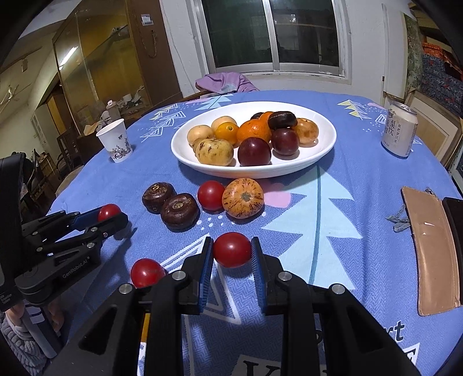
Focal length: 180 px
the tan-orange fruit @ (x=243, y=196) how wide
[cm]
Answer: 3.9 centimeters.
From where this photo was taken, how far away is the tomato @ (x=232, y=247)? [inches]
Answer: 4.4 inches.
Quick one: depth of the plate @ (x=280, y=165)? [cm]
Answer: 16.8 centimeters.
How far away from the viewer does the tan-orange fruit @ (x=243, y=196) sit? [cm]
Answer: 16.4 centimeters.
